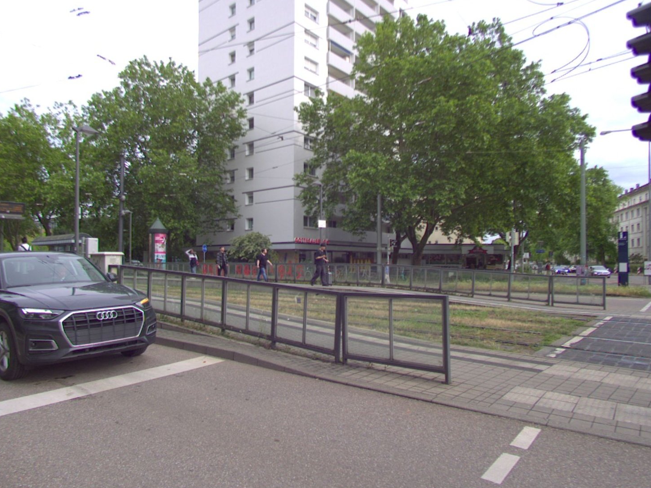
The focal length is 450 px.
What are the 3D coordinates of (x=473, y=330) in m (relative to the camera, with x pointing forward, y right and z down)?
(9.76, 3.15, 1.81)

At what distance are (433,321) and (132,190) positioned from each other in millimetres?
43159

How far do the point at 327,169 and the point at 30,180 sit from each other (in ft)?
124

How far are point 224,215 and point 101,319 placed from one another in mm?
47676

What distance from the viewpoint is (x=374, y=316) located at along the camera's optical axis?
40.8ft

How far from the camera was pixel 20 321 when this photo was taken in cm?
501

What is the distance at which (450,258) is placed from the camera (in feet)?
210

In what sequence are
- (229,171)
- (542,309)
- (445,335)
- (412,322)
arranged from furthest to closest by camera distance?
(229,171), (542,309), (412,322), (445,335)

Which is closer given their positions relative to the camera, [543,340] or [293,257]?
[543,340]

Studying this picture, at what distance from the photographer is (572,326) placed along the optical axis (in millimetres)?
10474

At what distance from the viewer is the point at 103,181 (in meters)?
41.7

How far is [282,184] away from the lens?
152ft

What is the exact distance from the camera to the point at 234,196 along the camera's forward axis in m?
51.0

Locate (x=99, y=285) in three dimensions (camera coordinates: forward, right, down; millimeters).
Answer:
(6916, -3629, 651)

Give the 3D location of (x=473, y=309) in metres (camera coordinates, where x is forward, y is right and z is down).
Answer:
(13.49, 4.35, 1.90)

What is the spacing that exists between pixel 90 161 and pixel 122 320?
43.8m

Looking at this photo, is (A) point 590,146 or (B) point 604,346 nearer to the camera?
(B) point 604,346

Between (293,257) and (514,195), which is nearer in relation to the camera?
(514,195)

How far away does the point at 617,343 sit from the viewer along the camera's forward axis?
27.3 ft

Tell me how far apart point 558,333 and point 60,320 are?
9.01 metres

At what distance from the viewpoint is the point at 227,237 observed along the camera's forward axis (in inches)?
2034

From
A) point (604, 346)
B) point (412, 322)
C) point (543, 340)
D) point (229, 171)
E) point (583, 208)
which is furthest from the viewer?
point (229, 171)

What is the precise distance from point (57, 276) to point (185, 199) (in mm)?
35460
